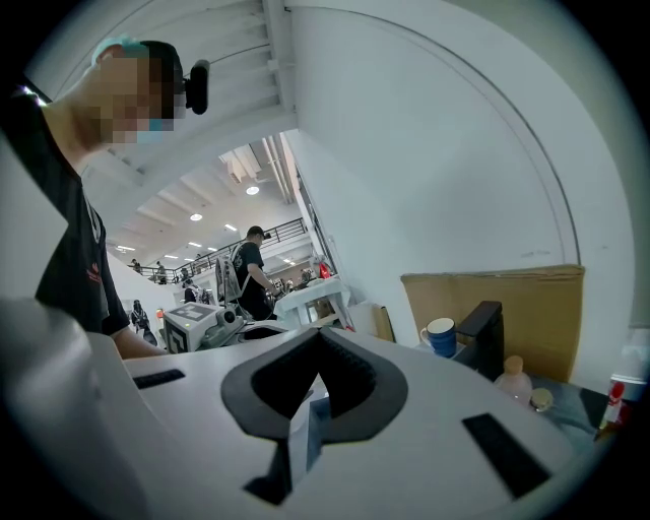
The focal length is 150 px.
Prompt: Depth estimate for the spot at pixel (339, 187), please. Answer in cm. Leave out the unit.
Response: 105.0

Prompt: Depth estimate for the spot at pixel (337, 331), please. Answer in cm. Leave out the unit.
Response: 9.6

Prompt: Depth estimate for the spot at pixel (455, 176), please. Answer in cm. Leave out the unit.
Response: 26.6

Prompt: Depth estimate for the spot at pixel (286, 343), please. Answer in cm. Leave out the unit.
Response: 8.1

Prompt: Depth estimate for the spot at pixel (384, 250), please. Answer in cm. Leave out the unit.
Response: 75.8

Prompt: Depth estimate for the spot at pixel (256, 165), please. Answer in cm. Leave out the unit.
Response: 473.6

